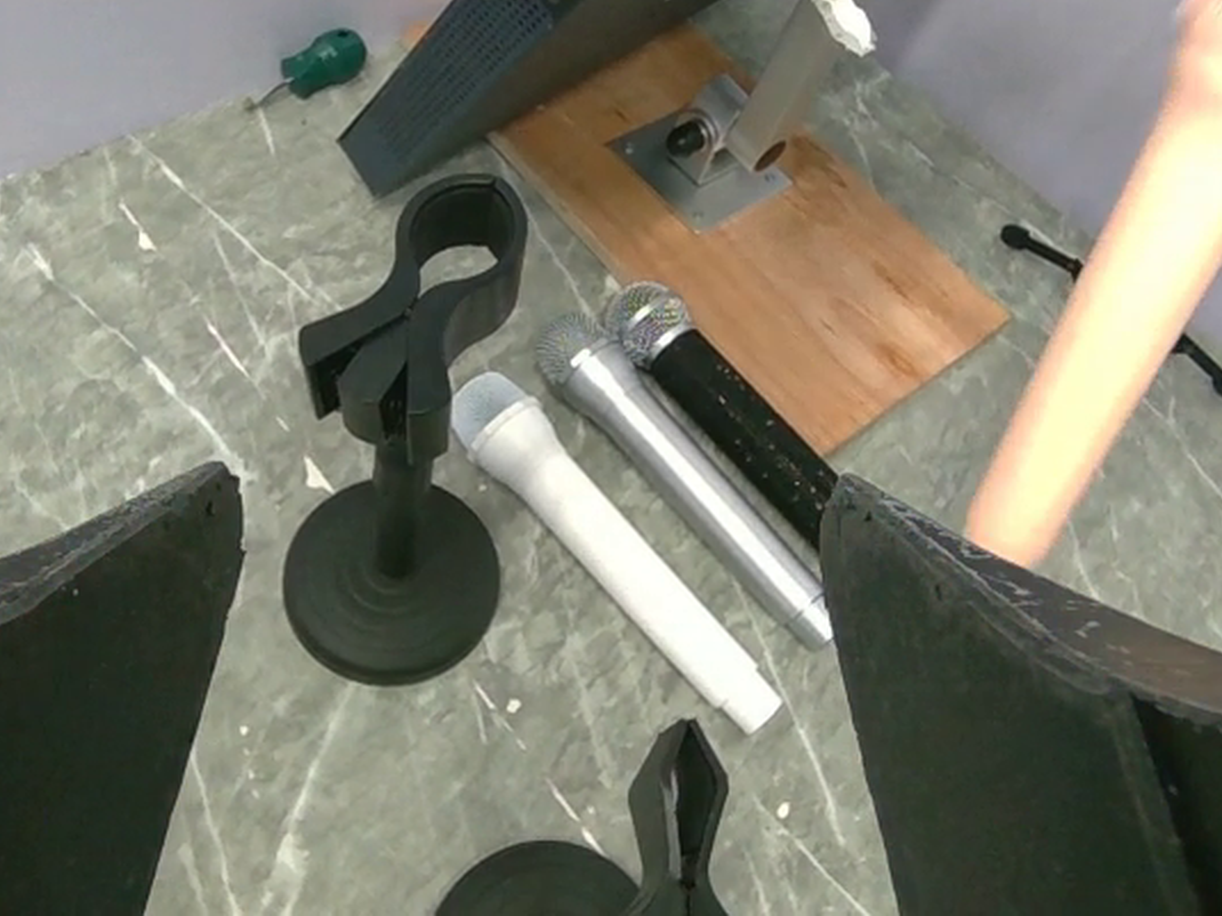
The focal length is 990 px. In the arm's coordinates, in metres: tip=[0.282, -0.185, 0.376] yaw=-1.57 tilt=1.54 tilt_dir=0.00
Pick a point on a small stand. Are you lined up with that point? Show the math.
Small stand: pixel (394, 556)
Going straight down, the gripper lands at: (411, 901)
Error right in the image ≈ -0.026 m
Error up in the image ≈ 0.141 m
Image right, in the arm's axes = (cos(yaw), sin(yaw)) = (cos(-1.57), sin(-1.57)) = (0.001, -1.000)
Image up, in the arm's axes = (-sin(yaw), cos(yaw)) = (1.000, 0.001)
Move = error right × image right + error up × image up = -0.026 × (0.001, -1.000) + 0.141 × (1.000, 0.001) = (0.141, 0.026) m
Goal = tip + move = (0.282, -0.185) + (0.141, 0.026) = (0.423, -0.159) m
Length of the move = √(0.141² + 0.026²) = 0.143 m
Lined up (within 0.02 m)? 0.143 ≥ 0.02, so no
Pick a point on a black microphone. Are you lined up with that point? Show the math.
Black microphone: pixel (649, 323)
Going straight down, the gripper lands at: (411, 901)
Error right in the image ≈ 0.105 m
Error up in the image ≈ 0.304 m
Image right, in the arm's axes = (cos(yaw), sin(yaw)) = (cos(-1.57), sin(-1.57)) = (0.001, -1.000)
Image up, in the arm's axes = (-sin(yaw), cos(yaw)) = (1.000, 0.001)
Move = error right × image right + error up × image up = 0.105 × (0.001, -1.000) + 0.304 × (1.000, 0.001) = (0.304, -0.105) m
Goal = tip + move = (0.282, -0.185) + (0.304, -0.105) = (0.586, -0.290) m
Length of the move = √(0.304² + (-0.105)²) = 0.322 m
Lined up (within 0.02 m)? 0.322 ≥ 0.02, so no
